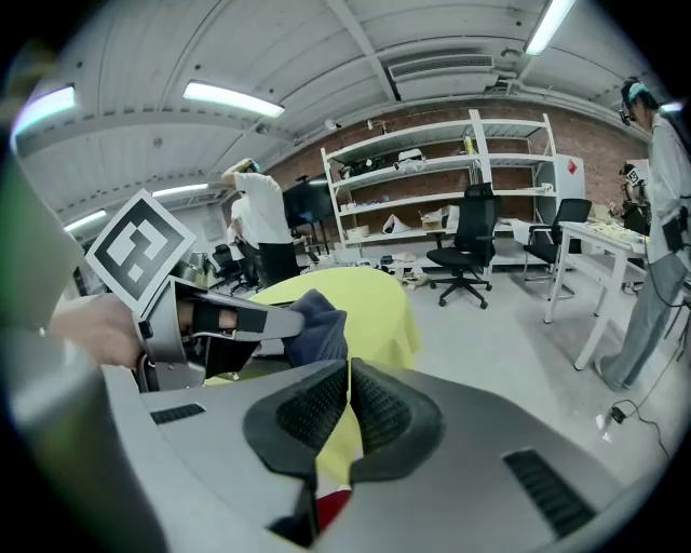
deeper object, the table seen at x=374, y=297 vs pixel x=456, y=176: Pixel x=456, y=176.
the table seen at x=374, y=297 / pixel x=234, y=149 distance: 4.20 meters.
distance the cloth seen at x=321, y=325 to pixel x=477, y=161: 2.59 meters.
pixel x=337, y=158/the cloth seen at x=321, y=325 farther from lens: Pixel x=337, y=158.
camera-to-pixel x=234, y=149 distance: 2.43 meters.
